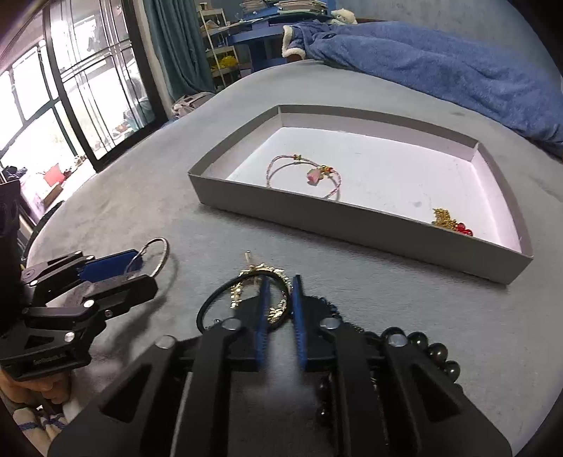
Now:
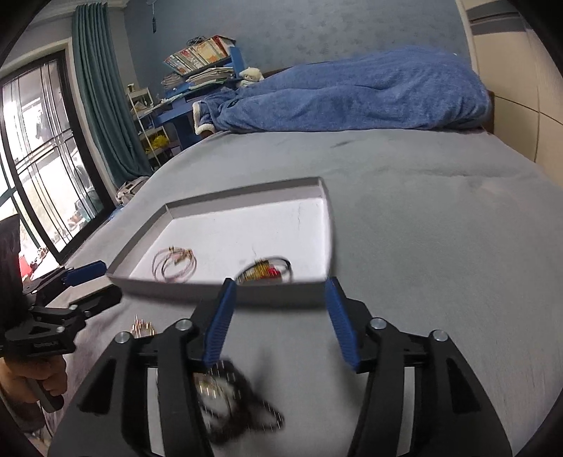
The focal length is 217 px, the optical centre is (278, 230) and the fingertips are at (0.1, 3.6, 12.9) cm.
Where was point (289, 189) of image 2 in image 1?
[441, 138]
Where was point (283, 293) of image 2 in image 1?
[485, 257]
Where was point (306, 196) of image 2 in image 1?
[457, 155]
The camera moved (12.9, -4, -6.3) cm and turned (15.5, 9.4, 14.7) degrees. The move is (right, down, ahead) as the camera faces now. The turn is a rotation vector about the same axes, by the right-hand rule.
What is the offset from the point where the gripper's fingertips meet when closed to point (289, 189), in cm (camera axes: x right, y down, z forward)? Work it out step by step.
In image 1: (441, 138)
Lens distortion: too large to triangulate
Depth by eye: about 32.0 cm
Right of the camera = (x - centre x) * depth / focal length = (289 - 278) * 32.0 / 217 = 1.6 cm
Down from the camera = (y - centre y) * depth / focal length = (189 - 230) * 32.0 / 217 = -6.0 cm
From the fingertips = (right, down, depth) - fingertips = (1.6, -6.0, 32.0) - (0.1, 3.6, 12.9) = (1.5, -9.6, 19.1) cm
Would the fingertips close on that exact spot? no
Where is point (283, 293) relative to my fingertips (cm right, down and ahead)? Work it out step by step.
In image 1: (485, 257)
Lens distortion: too large to triangulate
Depth by eye: about 17.1 cm
Right of the camera = (x - centre x) * depth / focal length = (283 - 278) * 17.1 / 217 = 0.4 cm
Down from the camera = (y - centre y) * depth / focal length = (293 - 230) * 17.1 / 217 = 5.0 cm
From the fingertips = (right, down, depth) - fingertips = (0.4, 5.0, 17.1) - (0.1, 3.6, 12.9) = (0.3, 1.4, 4.2) cm
Would the fingertips close on that exact spot? no
